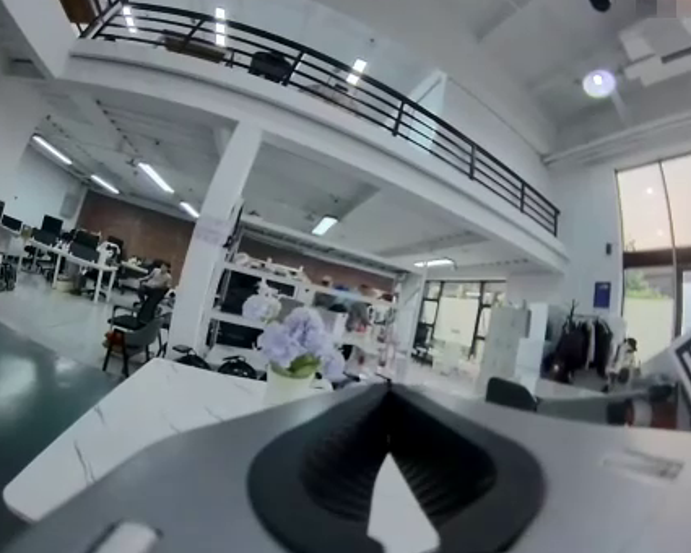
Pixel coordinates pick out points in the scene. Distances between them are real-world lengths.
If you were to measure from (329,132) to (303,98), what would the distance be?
40.0 centimetres

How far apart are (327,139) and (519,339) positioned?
15.402 ft

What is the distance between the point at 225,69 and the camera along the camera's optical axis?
1.712 meters

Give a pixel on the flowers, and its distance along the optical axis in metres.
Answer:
[296,342], 0.357 metres

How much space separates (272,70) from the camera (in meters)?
2.208

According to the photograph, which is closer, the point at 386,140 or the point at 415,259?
the point at 386,140

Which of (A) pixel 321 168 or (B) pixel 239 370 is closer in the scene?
(B) pixel 239 370

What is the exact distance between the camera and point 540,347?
346.2cm

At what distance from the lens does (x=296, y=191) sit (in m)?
3.772

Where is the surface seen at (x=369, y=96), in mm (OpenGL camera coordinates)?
(241, 2217, -2599)

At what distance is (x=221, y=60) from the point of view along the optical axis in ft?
6.713

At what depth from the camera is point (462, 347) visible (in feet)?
18.381

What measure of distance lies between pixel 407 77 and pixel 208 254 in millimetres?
5259

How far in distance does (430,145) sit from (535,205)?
8.698ft

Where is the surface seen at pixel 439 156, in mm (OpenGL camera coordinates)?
(1212, 1588, -2869)

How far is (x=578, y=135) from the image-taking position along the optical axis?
334.5 centimetres

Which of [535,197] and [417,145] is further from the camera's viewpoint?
[535,197]

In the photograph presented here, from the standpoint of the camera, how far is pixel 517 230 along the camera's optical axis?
306.7 cm
